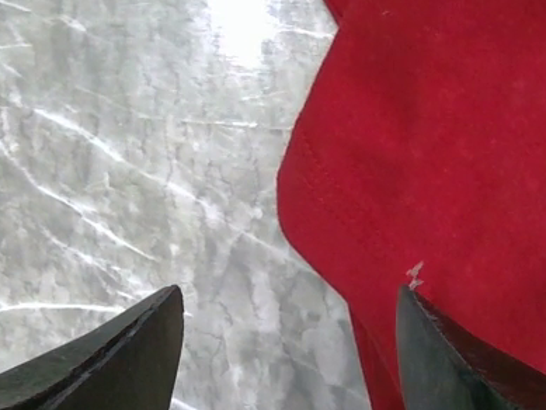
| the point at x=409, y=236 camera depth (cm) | 17 |
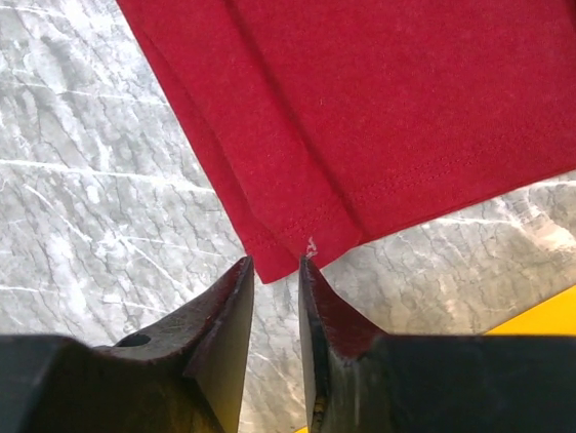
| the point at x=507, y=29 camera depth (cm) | 18 |
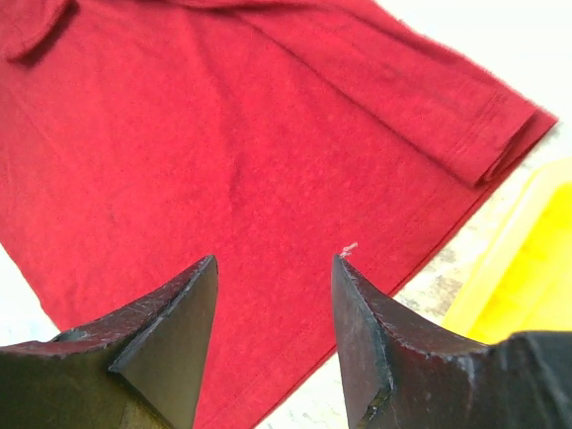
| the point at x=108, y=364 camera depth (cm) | 6 |
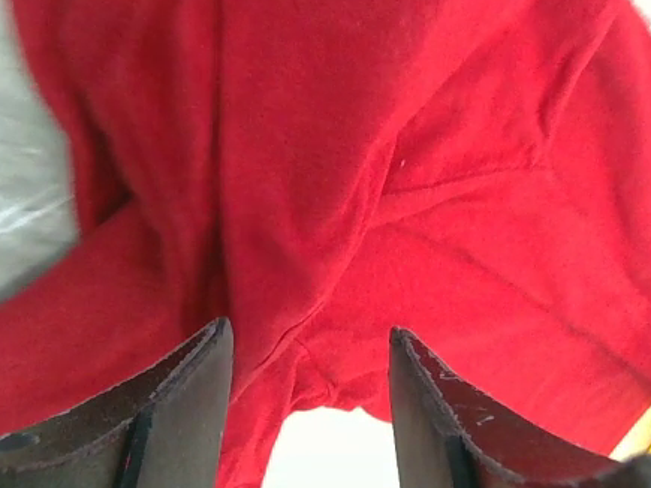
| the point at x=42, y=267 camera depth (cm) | 21 |
